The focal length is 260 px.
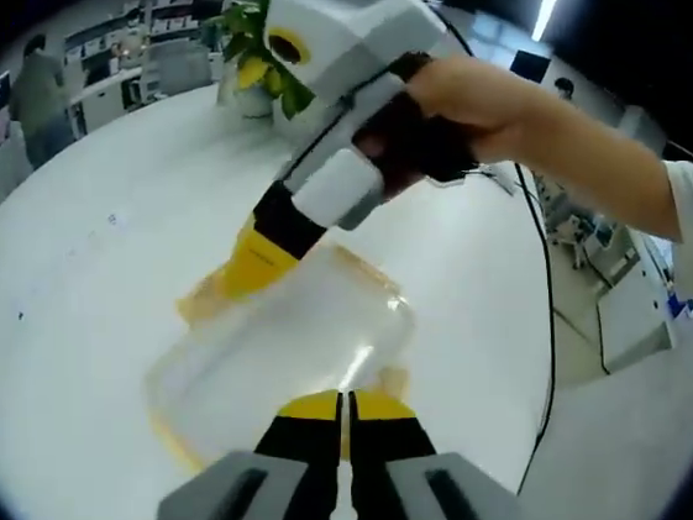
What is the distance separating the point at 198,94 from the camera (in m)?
0.65

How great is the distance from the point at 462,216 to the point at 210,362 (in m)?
0.42

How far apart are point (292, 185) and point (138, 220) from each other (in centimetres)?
30.5

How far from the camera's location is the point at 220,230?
0.28 m

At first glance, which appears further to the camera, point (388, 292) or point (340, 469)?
point (388, 292)

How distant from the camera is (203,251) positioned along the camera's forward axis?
259 mm

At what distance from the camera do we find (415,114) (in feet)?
0.31

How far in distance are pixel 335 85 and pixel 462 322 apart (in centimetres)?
26.3

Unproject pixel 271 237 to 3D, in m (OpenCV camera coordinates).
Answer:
(-0.031, -0.009, 0.104)

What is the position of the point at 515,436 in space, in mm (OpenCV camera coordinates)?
(179, 184, 183)

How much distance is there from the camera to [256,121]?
513 mm

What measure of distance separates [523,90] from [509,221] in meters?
0.44

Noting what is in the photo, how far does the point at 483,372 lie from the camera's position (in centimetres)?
23.1

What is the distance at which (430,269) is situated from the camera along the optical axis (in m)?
0.31

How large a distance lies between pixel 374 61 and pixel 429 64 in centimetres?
3.0

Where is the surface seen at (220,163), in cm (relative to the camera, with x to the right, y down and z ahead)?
(-20.8, -16.1, 37.5)

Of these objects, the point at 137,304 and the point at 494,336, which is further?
the point at 494,336

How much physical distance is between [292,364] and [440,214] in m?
0.32

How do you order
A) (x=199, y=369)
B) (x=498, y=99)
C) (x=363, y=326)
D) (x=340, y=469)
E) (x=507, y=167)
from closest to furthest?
1. (x=498, y=99)
2. (x=340, y=469)
3. (x=199, y=369)
4. (x=363, y=326)
5. (x=507, y=167)

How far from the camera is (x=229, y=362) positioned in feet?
0.63

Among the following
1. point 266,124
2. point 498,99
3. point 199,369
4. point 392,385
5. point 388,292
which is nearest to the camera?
point 498,99

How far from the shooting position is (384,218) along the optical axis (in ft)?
1.18

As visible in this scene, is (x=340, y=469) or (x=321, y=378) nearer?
(x=340, y=469)
